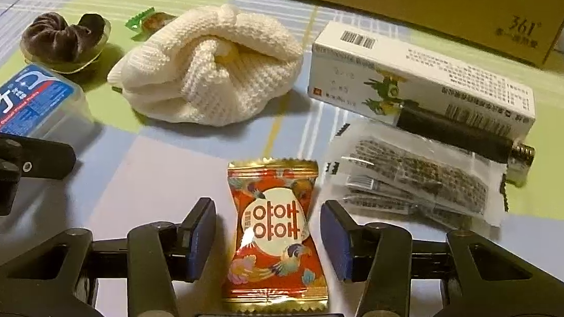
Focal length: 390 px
The real-world width of the white cloth seen at [212, 68] is close to 83 mm.
The nearer to the camera, of the red candy wrapper seen at [275, 270] and the white cloth seen at [212, 68], is the red candy wrapper.
